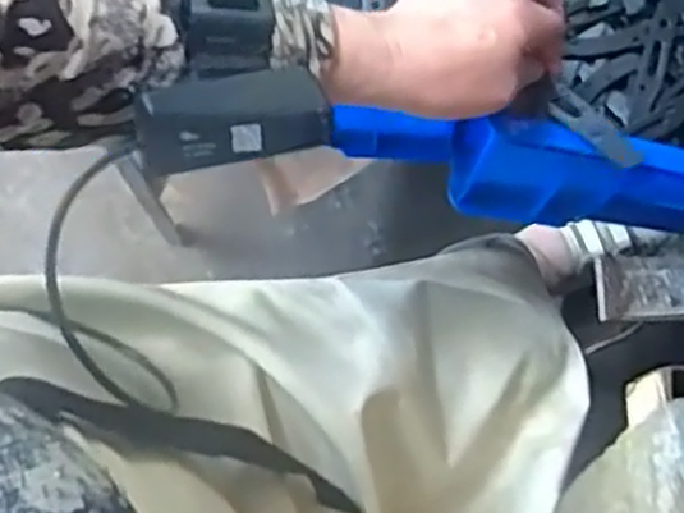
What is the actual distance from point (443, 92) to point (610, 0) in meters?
0.243

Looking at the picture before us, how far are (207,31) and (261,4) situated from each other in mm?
26

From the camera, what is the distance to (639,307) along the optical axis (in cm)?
57.4

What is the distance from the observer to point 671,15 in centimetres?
60.6

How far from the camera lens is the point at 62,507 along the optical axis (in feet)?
0.671

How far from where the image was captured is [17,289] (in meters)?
0.456

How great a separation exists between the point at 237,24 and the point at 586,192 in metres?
0.288

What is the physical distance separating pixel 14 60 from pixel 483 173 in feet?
1.093

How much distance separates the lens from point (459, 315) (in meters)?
0.605

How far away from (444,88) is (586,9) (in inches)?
9.11

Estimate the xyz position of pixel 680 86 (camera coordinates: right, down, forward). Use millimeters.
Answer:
(218, -109, 599)

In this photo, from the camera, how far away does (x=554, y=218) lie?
63.0cm

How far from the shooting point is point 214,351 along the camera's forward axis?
47.8 centimetres

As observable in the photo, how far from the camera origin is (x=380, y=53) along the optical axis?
0.410 metres

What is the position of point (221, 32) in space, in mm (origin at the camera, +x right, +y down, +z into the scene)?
(-48, -90, 375)

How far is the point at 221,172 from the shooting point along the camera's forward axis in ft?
4.321

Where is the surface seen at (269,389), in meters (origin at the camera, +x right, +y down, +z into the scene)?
(-0.035, 0.063, 0.476)
